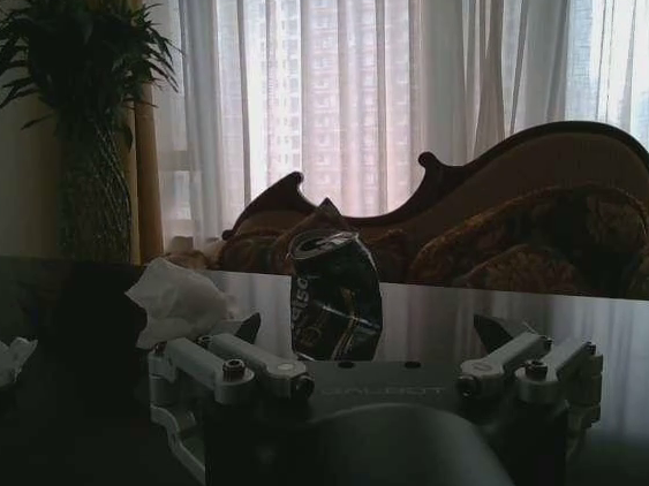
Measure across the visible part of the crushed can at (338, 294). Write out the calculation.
True span ~ 6.5 cm
Edges: (291, 296), (380, 293)
Apparent span = sqrt((380 - 291)**2 + (296 - 293)**2) = 89 px
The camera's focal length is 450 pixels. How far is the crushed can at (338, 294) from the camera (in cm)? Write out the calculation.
Depth = focal length * true span / apparent span = 450 * 6.5 / 89 = 32.9 cm
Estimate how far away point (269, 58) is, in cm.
246.2
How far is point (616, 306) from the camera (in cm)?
44.1
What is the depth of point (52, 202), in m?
2.69
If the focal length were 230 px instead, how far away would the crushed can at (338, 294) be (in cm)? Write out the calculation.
Depth = focal length * true span / apparent span = 230 * 6.5 / 89 = 16.8 cm
